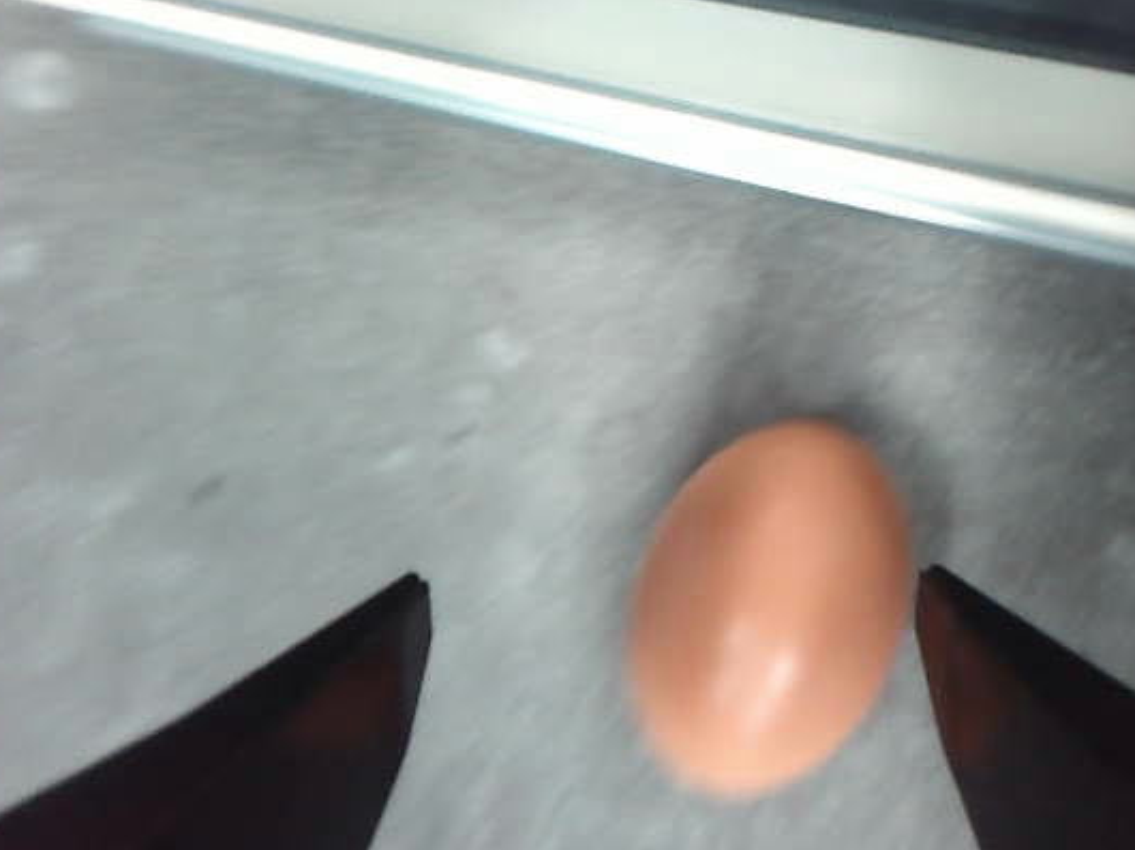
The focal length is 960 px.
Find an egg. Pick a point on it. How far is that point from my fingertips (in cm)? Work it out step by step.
Where the fingertips would meet: pixel (680, 601), depth ≈ 12.3 cm
Egg: pixel (772, 604), depth ≈ 14.6 cm
Forward = object depth − fingertip depth = 14.6 − 12.3 = 2.3 cm
Right of the fingertips ≈ 1.4 cm
Down from the fingertips ≈ 0.6 cm
Straight-line distance = √(forward² + right² + down²) = √(2.3² + 1.4² + 0.6²) = 2.8 cm
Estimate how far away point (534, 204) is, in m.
0.21
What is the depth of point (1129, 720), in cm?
8.4
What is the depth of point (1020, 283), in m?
0.19
